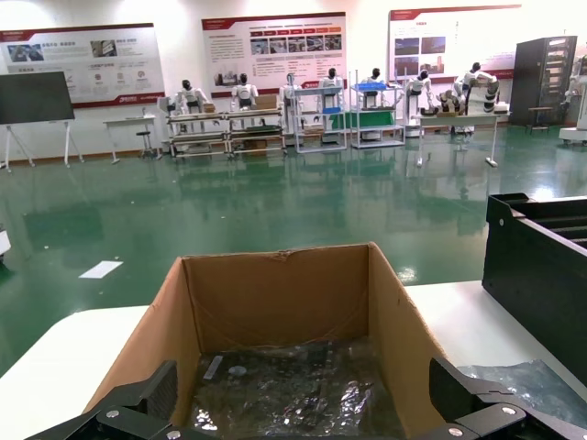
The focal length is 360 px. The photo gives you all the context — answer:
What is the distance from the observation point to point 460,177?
14.693ft

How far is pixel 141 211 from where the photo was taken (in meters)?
4.140

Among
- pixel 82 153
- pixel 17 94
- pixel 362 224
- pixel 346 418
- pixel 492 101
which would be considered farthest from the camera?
pixel 82 153

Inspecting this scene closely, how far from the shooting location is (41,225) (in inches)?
152.82

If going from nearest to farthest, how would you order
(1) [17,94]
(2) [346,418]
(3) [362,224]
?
(2) [346,418] → (3) [362,224] → (1) [17,94]

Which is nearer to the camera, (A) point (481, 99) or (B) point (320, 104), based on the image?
(A) point (481, 99)

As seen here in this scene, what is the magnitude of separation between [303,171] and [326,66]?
3.084m

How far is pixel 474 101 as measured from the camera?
14.622 ft

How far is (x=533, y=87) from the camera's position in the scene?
6606 millimetres

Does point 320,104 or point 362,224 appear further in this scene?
point 320,104

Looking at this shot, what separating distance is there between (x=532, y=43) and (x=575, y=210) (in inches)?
308.22

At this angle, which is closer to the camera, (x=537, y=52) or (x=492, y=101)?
(x=492, y=101)

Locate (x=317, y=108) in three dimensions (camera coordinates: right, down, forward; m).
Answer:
(0.524, -2.149, 7.053)

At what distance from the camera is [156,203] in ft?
14.468

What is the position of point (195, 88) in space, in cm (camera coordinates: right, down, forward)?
(-186.5, -254.3, 702.4)

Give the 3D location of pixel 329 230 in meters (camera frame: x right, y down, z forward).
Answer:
(0.352, 0.112, 3.291)

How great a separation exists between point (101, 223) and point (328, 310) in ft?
13.038

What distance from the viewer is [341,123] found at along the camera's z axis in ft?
22.132

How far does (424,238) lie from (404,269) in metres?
0.547

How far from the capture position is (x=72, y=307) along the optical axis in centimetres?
236.9

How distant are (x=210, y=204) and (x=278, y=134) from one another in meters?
2.925

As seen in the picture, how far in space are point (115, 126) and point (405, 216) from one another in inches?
229.48

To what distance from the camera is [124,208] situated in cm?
428.1
